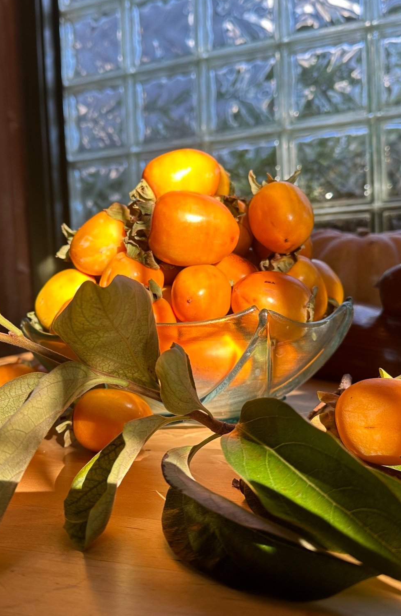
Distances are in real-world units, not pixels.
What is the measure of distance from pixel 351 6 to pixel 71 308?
184 centimetres

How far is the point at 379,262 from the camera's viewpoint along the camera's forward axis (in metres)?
1.55

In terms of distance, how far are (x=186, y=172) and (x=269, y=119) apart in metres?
1.56

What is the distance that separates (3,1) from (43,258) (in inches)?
39.4

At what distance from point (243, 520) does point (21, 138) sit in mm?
2385

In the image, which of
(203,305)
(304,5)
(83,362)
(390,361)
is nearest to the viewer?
(83,362)

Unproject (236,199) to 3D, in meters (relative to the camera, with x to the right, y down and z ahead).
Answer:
(0.03, -0.10, 0.54)

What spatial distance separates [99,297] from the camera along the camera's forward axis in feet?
0.97

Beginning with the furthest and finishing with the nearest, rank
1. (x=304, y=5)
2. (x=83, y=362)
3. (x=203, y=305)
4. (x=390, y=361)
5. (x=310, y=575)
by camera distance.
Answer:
(x=304, y=5) → (x=390, y=361) → (x=203, y=305) → (x=83, y=362) → (x=310, y=575)

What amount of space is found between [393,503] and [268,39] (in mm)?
1970

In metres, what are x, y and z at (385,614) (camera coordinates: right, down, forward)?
(0.07, 0.12, 0.23)

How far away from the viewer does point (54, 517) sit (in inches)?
13.4

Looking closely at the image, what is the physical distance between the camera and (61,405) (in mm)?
297

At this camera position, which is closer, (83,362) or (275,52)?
(83,362)

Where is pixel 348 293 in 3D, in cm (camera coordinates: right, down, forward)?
(39, -4, 156)

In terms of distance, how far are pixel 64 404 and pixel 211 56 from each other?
1.96 metres

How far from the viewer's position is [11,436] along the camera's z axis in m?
0.28

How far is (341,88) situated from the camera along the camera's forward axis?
1841 millimetres

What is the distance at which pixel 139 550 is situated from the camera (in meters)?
0.29

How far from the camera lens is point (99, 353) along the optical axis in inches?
12.7

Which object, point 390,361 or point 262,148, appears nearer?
point 390,361

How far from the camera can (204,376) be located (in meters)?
0.45

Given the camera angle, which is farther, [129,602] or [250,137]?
[250,137]
